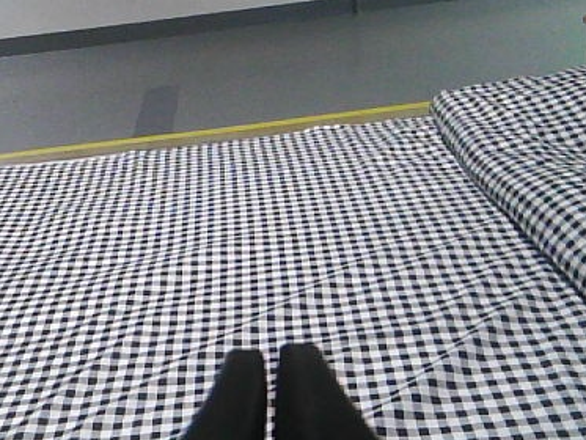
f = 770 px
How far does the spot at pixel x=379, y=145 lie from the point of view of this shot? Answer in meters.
1.415 m
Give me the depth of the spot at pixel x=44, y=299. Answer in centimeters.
104.9 cm
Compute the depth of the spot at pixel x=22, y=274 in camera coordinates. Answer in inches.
44.3 in
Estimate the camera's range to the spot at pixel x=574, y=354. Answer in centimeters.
82.4 cm
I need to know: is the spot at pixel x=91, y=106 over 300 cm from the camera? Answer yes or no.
Yes
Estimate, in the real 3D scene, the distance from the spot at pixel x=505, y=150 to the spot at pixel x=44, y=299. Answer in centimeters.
71.3 cm
